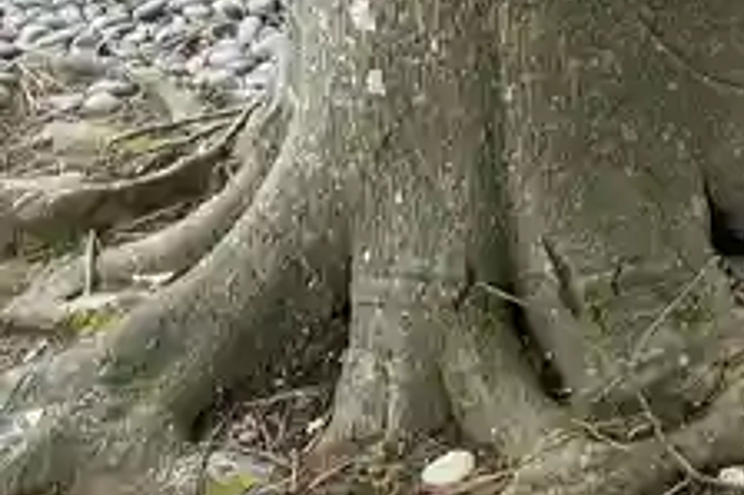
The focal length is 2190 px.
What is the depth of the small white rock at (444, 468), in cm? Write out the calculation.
Edge pixels: (421, 485), (475, 456)
Physical size ≈ 10.2 cm
Size in pixels = √((475 - 421)² + (485 - 456)²) = 61 px
Depth = focal length × physical size / size in pixels = 2190 × 10.2 / 61 = 366.2 cm
